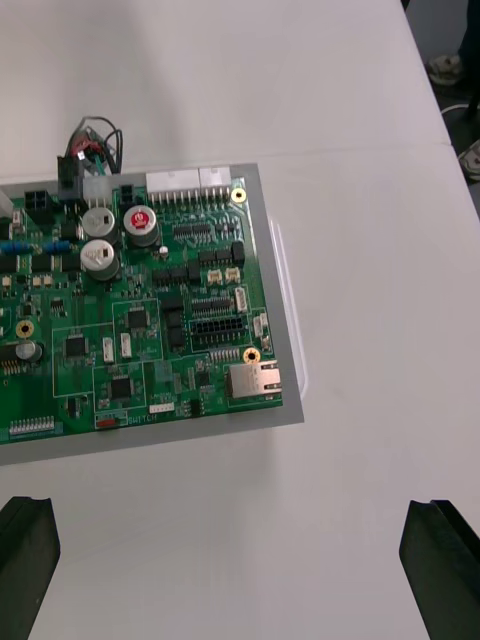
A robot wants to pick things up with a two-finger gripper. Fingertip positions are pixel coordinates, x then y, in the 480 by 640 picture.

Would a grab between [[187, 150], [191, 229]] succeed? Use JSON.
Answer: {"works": true}

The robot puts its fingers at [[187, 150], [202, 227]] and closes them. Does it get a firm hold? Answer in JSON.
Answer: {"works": true}

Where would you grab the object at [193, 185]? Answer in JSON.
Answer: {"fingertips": [[186, 161], [194, 216]]}

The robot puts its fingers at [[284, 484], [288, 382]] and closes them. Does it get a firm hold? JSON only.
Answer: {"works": false, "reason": "finger_hits_object"}

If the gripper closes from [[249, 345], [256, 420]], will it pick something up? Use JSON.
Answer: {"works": true}

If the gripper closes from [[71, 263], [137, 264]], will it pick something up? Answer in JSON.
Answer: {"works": true}

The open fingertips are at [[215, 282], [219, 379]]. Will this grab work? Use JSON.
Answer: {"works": false, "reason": "blocked"}

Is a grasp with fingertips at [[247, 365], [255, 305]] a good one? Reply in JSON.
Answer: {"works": false, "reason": "slips"}

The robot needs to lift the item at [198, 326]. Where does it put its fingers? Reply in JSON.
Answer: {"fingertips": [[213, 302], [223, 355]]}

